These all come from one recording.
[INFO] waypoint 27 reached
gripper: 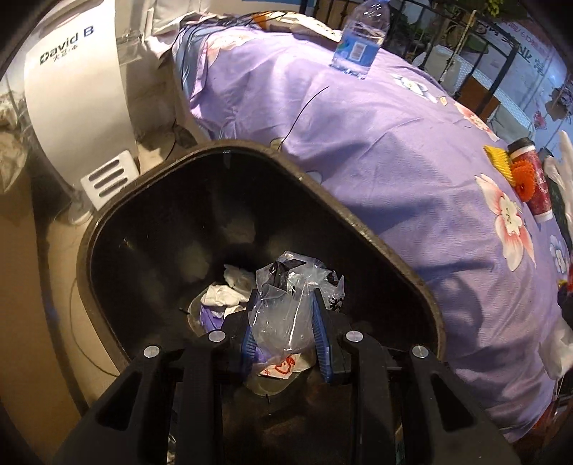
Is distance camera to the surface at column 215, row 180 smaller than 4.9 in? No
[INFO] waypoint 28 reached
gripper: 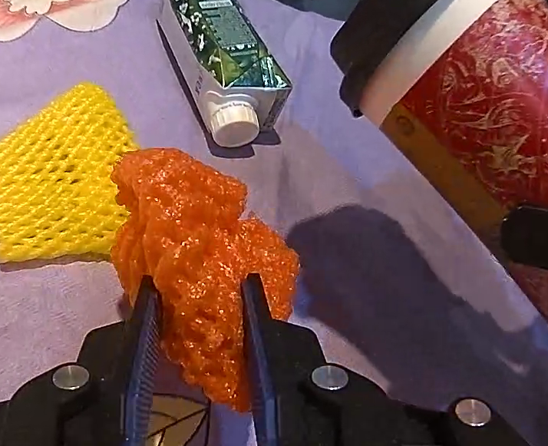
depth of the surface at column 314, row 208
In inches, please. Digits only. 10.4
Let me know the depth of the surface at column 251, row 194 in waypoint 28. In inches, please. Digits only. 10.1
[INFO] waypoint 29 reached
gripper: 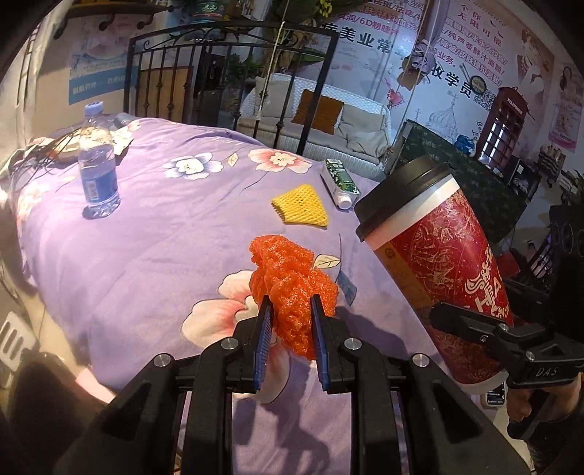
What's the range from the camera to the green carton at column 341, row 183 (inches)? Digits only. 17.4
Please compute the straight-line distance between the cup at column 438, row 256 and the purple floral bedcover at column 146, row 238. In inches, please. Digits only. 12.5
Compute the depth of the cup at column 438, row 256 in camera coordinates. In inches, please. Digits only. 4.4
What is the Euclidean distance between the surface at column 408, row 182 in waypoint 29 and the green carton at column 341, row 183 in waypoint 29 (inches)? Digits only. 13.5
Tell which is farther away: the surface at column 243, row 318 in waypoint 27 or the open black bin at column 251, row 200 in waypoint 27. open black bin at column 251, row 200 in waypoint 27
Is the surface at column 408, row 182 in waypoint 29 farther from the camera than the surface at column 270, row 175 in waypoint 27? No
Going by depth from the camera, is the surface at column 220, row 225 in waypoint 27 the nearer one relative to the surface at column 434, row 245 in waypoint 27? No
